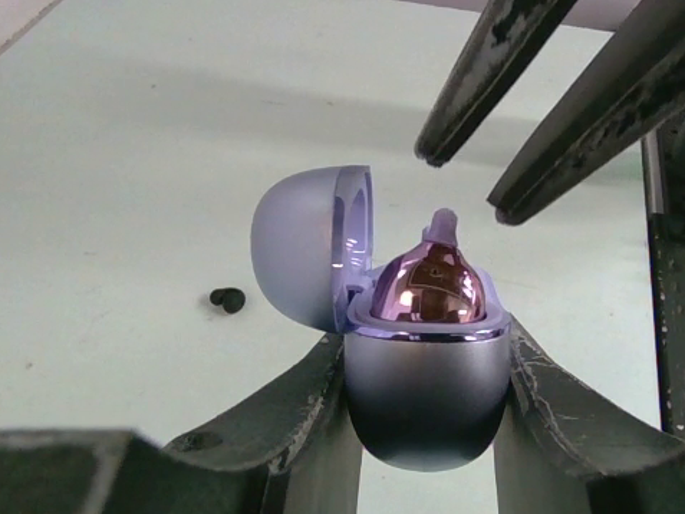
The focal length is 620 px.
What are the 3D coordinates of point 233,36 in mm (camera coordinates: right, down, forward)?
(-125, -260, 752)

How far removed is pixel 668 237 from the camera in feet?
1.692

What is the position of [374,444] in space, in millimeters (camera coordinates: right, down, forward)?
(5, 30, 101)

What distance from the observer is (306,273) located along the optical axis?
0.100 metres

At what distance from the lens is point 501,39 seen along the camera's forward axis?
0.075 meters

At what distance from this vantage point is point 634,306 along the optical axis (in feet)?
1.569

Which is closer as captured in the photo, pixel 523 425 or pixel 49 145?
pixel 523 425

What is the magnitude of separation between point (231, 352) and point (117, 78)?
0.383m

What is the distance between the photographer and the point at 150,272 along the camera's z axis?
0.532 m

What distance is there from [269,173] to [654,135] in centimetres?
39.6

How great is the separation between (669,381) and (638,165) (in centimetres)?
24.6

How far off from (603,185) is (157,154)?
43.1 cm

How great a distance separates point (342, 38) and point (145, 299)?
1.325ft

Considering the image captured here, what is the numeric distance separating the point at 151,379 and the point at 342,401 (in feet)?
1.285

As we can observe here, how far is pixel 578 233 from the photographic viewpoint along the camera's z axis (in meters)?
0.531

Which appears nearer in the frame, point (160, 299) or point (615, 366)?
point (615, 366)

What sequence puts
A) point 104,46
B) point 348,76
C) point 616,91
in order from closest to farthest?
point 616,91, point 348,76, point 104,46

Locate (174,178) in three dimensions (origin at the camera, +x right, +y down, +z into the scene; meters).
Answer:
(-0.151, -0.073, 0.600)

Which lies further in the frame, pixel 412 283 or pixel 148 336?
pixel 148 336

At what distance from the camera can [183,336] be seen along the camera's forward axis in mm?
489

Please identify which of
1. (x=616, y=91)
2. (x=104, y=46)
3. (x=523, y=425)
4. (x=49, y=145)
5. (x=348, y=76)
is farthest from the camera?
(x=104, y=46)

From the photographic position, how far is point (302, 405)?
92mm

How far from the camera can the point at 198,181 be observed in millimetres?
597
